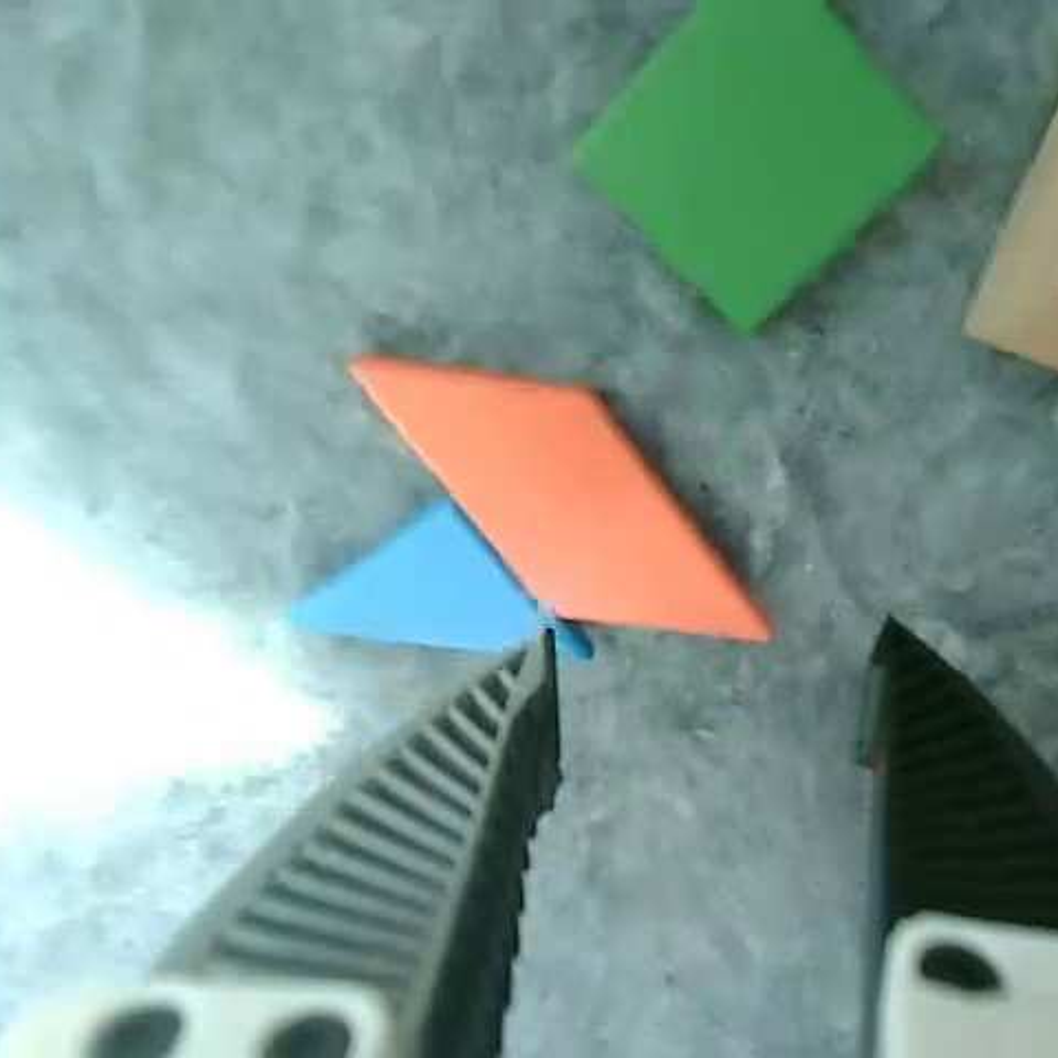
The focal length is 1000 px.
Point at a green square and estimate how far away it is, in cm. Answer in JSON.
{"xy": [754, 144], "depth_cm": 11.8}
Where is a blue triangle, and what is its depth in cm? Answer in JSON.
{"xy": [430, 589], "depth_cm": 14.3}
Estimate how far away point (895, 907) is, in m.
0.081
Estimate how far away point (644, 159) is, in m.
0.119
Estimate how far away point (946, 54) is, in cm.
12.2
